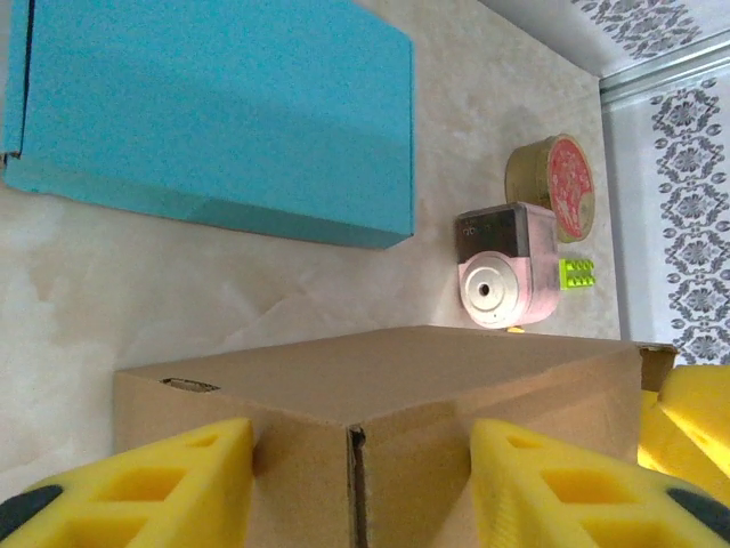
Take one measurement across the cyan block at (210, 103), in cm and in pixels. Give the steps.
Real size: about 19.2 cm
Endpoints: (29, 79), (412, 131)
Size in the image = sqrt((412 - 29)^2 + (131 - 79)^2) = 387 px
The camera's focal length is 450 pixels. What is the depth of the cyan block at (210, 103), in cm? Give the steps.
Depth = focal length * real size / size in the image = 450 * 19.2 / 387 = 22.3 cm
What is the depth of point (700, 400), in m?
0.128
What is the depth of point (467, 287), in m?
0.334
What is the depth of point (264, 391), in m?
0.111
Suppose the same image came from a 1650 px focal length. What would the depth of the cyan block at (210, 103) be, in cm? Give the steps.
Depth = focal length * real size / size in the image = 1650 * 19.2 / 387 = 81.9 cm
